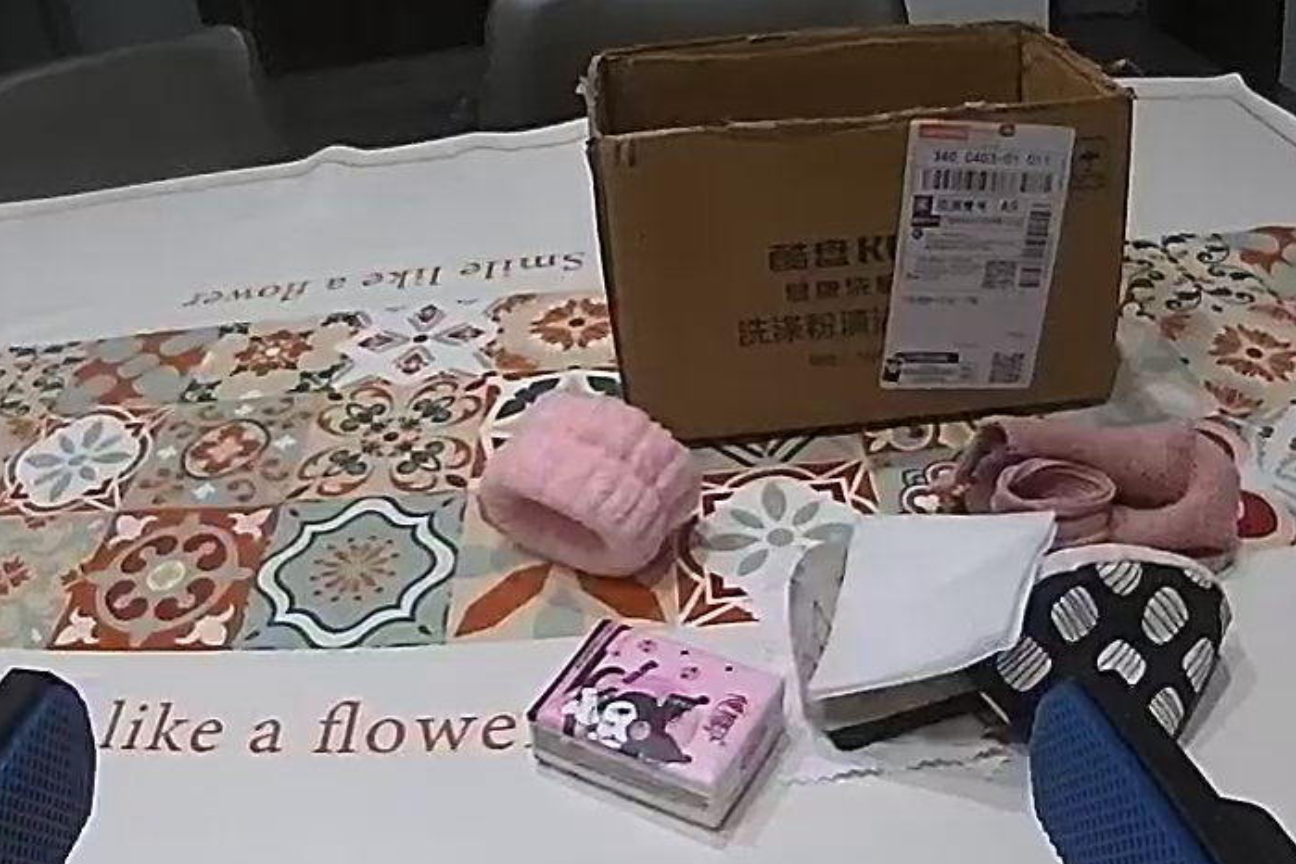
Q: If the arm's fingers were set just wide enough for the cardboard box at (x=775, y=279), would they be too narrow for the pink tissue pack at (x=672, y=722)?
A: no
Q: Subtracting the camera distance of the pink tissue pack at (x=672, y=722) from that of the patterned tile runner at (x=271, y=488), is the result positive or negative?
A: positive
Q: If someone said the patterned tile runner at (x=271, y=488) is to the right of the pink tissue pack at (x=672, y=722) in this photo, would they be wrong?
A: yes
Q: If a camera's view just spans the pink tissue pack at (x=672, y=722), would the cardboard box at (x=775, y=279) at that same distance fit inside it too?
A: no
